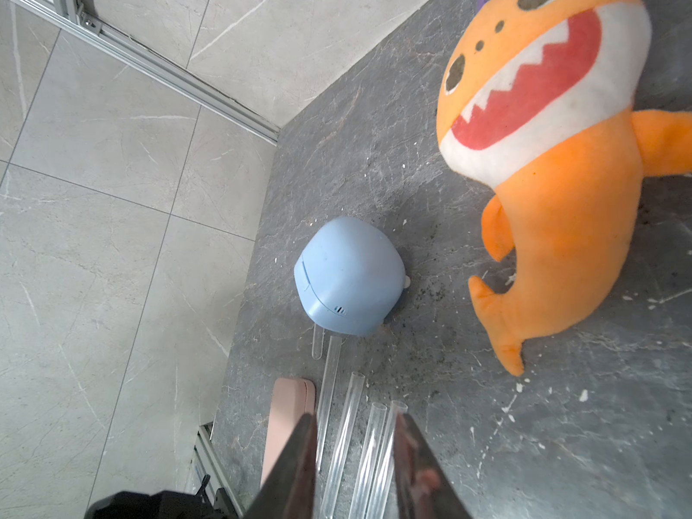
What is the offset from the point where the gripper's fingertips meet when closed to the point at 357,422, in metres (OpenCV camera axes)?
(0.008, 0.114, 0.219)

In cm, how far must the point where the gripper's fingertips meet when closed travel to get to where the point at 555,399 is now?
16.1

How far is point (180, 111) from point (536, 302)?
2.639 feet

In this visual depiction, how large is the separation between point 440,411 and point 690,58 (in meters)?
0.275

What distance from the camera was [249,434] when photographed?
50.5cm

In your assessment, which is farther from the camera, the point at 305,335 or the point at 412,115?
the point at 305,335

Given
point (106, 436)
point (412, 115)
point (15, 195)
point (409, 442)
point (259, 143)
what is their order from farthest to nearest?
point (259, 143)
point (106, 436)
point (15, 195)
point (412, 115)
point (409, 442)

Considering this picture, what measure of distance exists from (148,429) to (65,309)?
27.8 centimetres

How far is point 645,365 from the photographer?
15.3cm

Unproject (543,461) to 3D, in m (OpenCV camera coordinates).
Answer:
(0.126, 0.120, 0.179)

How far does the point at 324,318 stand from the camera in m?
0.263

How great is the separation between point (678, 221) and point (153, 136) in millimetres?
828

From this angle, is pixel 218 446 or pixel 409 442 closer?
pixel 409 442

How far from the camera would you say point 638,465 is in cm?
14.8

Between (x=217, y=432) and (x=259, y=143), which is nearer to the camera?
(x=217, y=432)

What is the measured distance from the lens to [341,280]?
249mm

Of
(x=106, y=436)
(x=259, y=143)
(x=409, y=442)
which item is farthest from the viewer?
(x=259, y=143)

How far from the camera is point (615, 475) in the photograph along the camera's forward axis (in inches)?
6.05

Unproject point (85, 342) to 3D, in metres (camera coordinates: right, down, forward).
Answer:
(-0.502, 0.149, 0.583)

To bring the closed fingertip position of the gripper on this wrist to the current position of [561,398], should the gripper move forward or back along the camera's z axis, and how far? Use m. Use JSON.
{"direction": "forward", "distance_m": 0.084}

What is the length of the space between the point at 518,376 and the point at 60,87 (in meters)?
0.858

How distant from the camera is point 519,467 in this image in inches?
7.42

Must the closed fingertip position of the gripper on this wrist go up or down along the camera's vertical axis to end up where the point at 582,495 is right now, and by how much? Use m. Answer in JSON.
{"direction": "down", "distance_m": 0.076}

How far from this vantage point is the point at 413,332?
283 millimetres

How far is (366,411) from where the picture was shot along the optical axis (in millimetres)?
309

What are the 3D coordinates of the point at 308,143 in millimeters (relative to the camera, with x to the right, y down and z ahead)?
(-76, -221, 597)

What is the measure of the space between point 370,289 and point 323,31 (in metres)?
0.463
